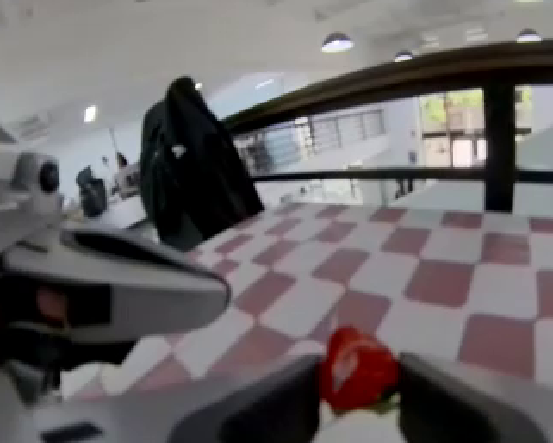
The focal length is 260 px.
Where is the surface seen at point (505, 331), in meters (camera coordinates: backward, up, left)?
(-0.154, -0.097, -0.190)

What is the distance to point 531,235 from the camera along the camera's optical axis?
243mm

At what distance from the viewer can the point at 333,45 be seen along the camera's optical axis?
3.936 meters

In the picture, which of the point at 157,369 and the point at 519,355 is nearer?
the point at 519,355

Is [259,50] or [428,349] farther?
[259,50]

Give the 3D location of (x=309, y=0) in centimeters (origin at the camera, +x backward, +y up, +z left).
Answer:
(-444.3, 448.2, -37.6)

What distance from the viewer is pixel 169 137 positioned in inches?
25.69

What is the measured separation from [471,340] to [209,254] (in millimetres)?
478

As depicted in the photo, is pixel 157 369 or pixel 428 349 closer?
pixel 428 349

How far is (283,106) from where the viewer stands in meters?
0.689

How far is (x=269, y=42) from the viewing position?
193.39 inches

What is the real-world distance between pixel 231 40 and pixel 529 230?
575.0 cm

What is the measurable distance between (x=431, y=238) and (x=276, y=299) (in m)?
0.235

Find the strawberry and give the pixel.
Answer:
(357, 369)

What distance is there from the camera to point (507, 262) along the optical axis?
223 mm

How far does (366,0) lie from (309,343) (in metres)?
6.381

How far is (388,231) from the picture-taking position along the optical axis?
1.284 feet

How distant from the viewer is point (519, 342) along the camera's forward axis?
13.9 cm
